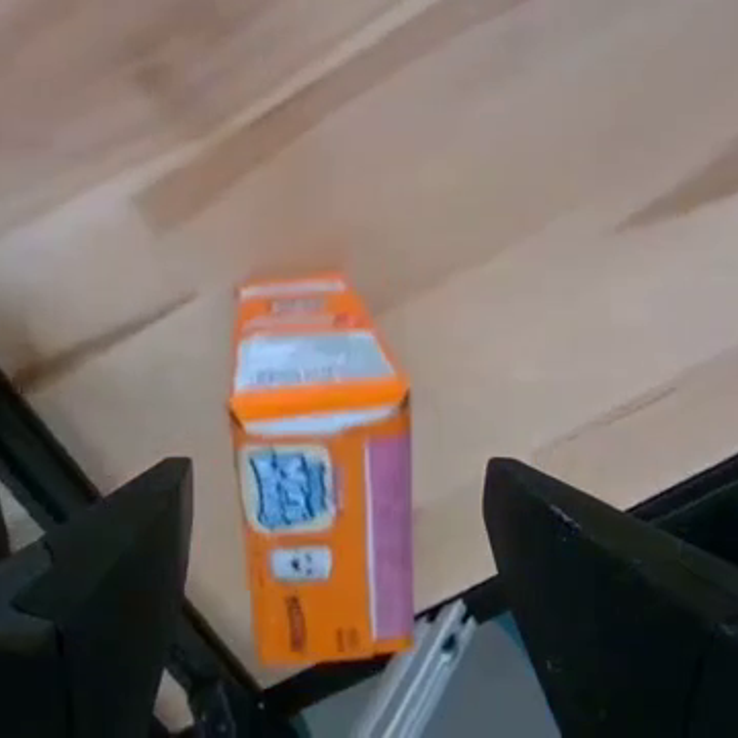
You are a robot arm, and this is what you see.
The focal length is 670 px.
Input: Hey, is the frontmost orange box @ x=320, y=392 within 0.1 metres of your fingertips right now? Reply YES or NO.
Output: YES.
